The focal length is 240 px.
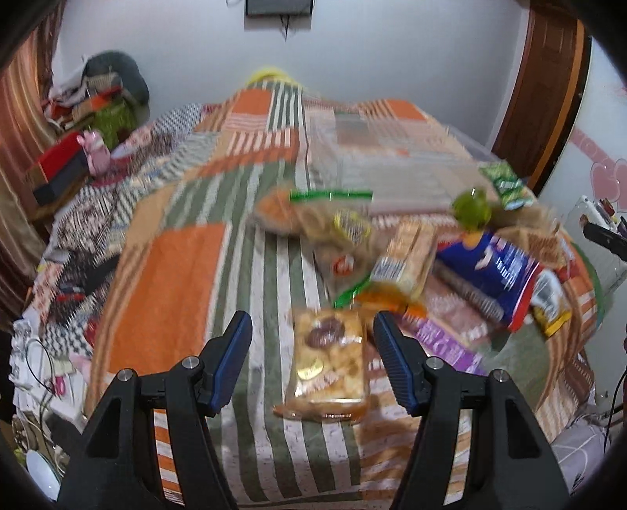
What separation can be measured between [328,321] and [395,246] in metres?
0.075

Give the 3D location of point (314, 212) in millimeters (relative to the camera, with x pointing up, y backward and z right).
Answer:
(36, -212, 0)

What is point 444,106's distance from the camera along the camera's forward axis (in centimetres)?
152.0

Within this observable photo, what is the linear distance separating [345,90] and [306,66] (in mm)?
329

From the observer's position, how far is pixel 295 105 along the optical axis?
2.056 ft

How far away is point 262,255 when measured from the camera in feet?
0.753

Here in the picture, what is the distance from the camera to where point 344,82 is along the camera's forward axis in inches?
53.06

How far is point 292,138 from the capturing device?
53.0 centimetres

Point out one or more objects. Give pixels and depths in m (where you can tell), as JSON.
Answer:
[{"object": "green bag", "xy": [505, 183], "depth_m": 0.206}, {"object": "blue bag", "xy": [491, 267], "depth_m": 0.148}, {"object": "cracker pack", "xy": [405, 255], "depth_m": 0.166}, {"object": "red box", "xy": [58, 169]}, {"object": "patchwork bedspread", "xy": [184, 275], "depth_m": 0.215}]

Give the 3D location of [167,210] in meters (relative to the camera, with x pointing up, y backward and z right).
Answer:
(0.061, -0.295, -0.211)

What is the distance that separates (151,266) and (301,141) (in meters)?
0.427

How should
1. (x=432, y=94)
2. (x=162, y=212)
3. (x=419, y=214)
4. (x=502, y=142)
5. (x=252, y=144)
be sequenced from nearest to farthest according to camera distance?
1. (x=419, y=214)
2. (x=162, y=212)
3. (x=252, y=144)
4. (x=432, y=94)
5. (x=502, y=142)

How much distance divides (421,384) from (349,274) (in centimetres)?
12.6

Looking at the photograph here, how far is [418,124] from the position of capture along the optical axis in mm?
620

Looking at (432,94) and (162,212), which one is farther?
(432,94)

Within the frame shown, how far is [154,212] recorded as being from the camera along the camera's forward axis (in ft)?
0.991

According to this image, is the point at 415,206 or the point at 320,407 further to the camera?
the point at 415,206

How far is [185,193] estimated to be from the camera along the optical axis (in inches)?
12.48
